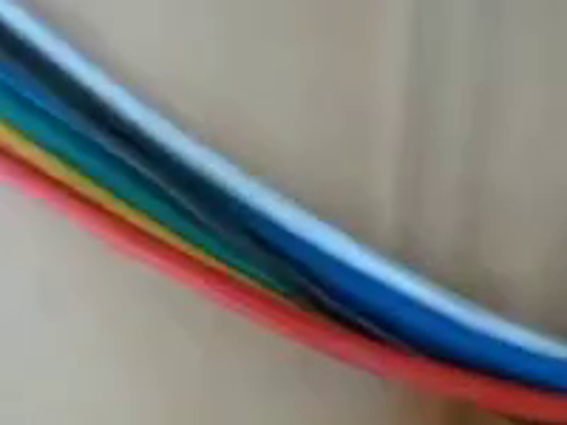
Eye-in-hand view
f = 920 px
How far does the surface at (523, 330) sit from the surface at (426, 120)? 3.6 cm.
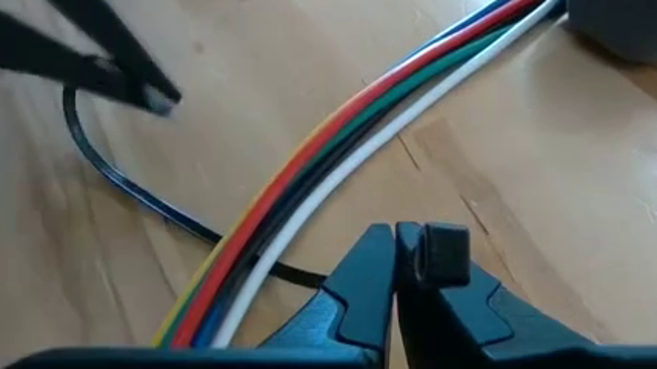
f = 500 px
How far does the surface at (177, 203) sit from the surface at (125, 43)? 5.6 cm.
